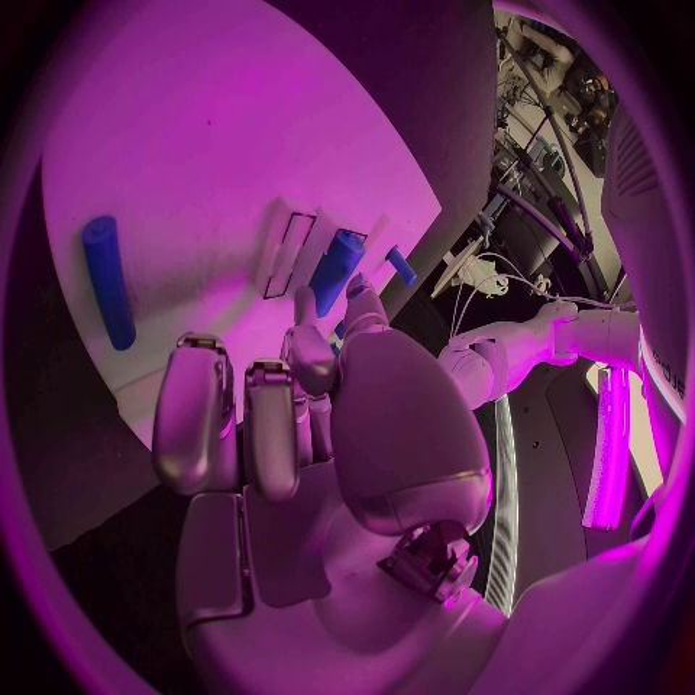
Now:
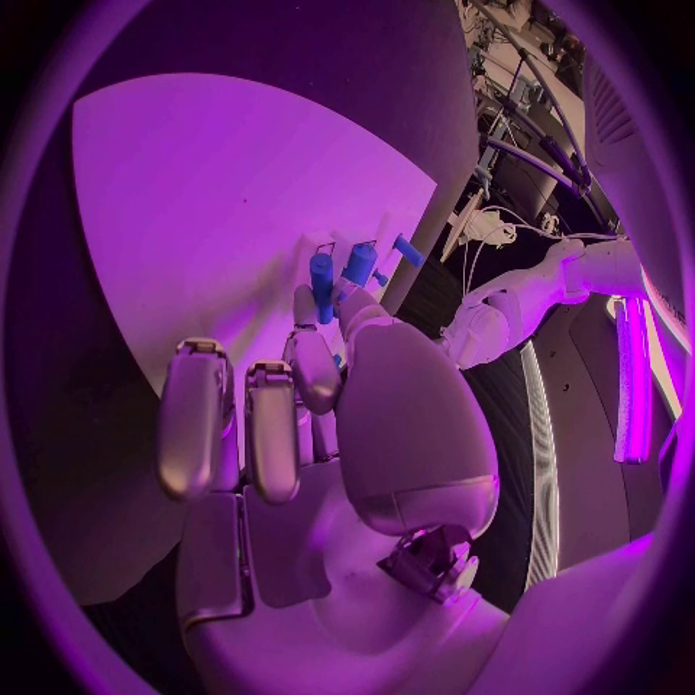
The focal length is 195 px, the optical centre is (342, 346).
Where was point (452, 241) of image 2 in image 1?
[445, 280]
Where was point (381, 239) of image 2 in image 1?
[374, 242]
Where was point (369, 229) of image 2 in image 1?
[362, 222]
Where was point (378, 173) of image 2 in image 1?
[382, 163]
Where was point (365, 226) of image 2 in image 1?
[358, 220]
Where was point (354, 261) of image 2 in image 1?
[337, 249]
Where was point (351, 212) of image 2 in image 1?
[344, 194]
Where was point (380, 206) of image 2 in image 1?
[378, 203]
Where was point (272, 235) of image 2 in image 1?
[242, 182]
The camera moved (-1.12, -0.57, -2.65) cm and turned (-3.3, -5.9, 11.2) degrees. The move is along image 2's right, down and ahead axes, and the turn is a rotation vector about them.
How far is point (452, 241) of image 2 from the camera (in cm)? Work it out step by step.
Match in image 1: (445, 280)
Lens distortion: too large to triangulate
Estimated depth ≈ 145.3 cm
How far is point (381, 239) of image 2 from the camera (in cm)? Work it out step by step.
Match in image 1: (374, 242)
Lens distortion: too large to triangulate
Estimated depth ≈ 21.3 cm
